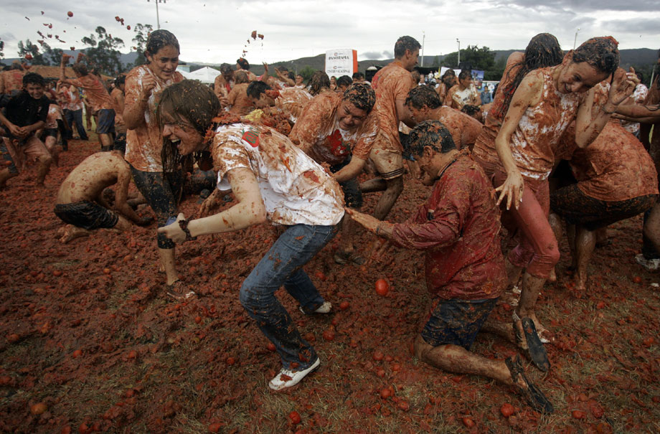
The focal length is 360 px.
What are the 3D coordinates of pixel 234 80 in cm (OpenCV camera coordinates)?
(-245, -349, 932)

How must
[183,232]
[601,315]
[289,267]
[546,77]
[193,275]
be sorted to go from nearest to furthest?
[183,232] → [289,267] → [546,77] → [601,315] → [193,275]

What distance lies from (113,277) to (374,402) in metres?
3.31

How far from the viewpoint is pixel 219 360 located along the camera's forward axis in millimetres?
2926

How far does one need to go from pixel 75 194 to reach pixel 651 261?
22.8 feet

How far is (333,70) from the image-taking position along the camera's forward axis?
48.0 ft

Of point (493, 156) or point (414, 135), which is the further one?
point (493, 156)

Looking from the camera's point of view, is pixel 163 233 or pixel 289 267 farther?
pixel 289 267

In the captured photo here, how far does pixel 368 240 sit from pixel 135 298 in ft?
9.06

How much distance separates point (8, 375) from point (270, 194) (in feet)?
8.18

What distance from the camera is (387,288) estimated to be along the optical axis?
3.73 meters

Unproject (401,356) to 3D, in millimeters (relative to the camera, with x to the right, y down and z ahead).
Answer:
(579, 1134, 2953)

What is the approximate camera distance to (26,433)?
233 cm

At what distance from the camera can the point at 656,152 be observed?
4219 millimetres

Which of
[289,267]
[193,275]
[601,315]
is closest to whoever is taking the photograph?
[289,267]

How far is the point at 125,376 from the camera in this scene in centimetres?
281

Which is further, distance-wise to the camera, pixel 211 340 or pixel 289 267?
pixel 211 340

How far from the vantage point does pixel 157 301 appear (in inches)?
148

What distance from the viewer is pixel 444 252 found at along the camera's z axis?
8.51 feet

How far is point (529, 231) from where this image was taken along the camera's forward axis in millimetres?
2838

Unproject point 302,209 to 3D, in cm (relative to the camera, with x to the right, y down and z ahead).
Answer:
(-18, -5, 237)

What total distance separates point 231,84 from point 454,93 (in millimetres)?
6171

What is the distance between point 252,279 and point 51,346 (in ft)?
7.25
